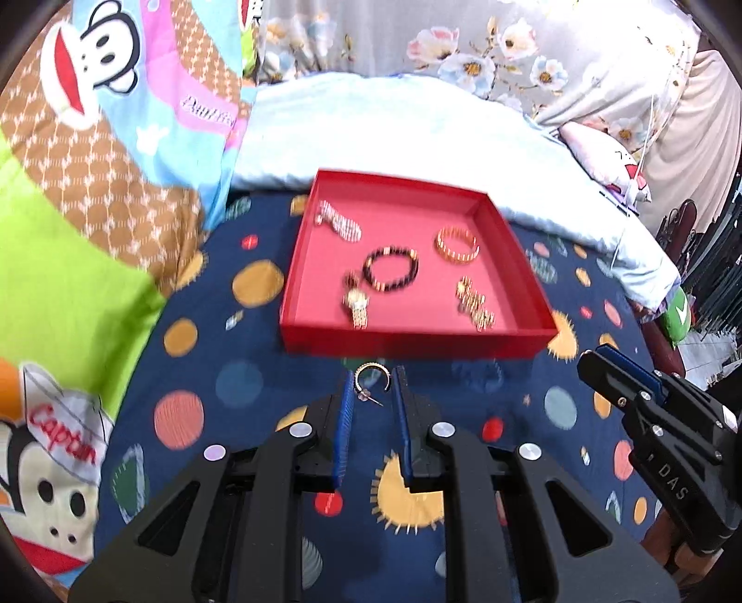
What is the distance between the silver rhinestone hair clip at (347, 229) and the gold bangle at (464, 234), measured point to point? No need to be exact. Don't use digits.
Six inches.
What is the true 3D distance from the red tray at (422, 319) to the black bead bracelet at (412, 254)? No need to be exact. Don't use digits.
Three inches.
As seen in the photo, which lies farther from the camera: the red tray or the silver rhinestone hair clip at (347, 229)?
The silver rhinestone hair clip.
